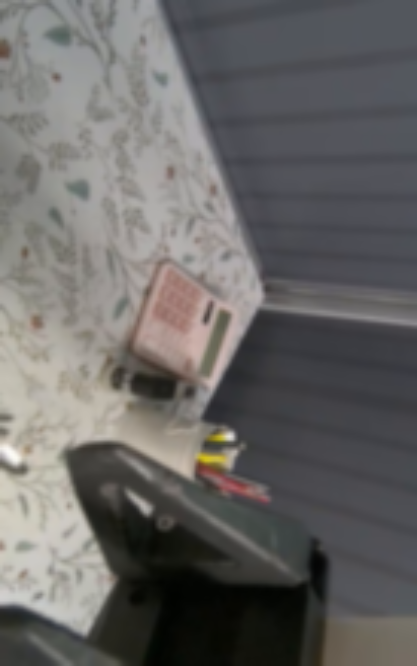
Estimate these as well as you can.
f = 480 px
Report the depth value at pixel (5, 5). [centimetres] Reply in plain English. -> That's 41.2 centimetres.
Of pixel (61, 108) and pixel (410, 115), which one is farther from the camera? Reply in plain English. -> pixel (410, 115)
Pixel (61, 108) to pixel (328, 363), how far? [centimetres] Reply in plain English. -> Looks like 51.2 centimetres.
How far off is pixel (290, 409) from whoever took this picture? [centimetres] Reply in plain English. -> Pixel (290, 409) sits about 76.8 centimetres away.
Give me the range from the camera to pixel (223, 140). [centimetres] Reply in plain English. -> Roughly 70.0 centimetres from the viewpoint.
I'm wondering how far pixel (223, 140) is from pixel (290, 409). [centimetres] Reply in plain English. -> 39.5 centimetres
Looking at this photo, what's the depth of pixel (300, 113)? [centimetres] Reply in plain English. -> The camera is 62.7 centimetres from pixel (300, 113).
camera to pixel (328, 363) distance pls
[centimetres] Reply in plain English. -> Depth: 79.7 centimetres.
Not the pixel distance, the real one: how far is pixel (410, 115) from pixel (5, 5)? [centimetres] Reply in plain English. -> The distance is about 38.7 centimetres.
